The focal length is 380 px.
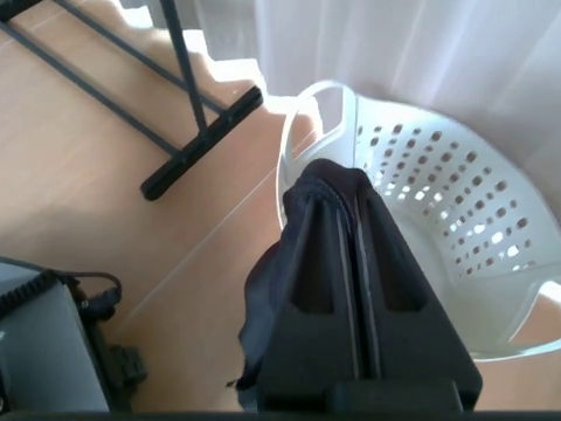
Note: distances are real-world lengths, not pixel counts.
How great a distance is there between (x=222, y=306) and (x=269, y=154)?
1.257 ft

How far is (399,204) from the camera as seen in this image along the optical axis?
2.637 feet

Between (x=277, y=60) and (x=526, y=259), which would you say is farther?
(x=277, y=60)

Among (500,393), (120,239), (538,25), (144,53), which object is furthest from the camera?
(144,53)

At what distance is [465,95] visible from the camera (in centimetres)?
58.4

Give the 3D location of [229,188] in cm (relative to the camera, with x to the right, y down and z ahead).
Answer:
(-11.6, -5.1, 91.0)

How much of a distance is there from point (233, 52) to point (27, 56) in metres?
0.567

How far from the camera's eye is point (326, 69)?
0.817 meters

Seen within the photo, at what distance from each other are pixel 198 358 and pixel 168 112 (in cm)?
61.1

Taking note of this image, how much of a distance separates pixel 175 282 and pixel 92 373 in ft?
0.985

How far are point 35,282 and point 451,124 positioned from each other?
0.672m

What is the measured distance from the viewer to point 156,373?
0.740m

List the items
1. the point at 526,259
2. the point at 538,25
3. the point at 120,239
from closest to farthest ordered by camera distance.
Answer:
the point at 538,25
the point at 526,259
the point at 120,239

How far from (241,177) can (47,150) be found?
47.1 cm

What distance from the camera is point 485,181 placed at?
615mm

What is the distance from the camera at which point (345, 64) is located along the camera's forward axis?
2.372 feet

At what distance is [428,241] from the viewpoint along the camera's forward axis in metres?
0.799

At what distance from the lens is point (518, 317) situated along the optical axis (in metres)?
0.493

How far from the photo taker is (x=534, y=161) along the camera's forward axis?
0.583m

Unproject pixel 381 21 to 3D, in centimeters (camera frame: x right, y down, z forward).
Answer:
(16.9, -31.5, 61.5)

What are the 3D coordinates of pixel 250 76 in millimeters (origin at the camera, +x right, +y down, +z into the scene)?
(-79, -369, 1055)

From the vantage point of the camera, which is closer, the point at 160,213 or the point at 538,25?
the point at 538,25

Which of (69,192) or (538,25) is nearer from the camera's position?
(538,25)
